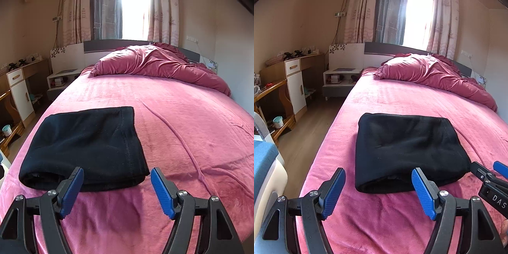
estimated depth of the pants at (86,146) ... 23.5 cm
estimated depth of point (32,116) ... 119.8 cm
estimated depth of point (77,42) ... 128.1 cm
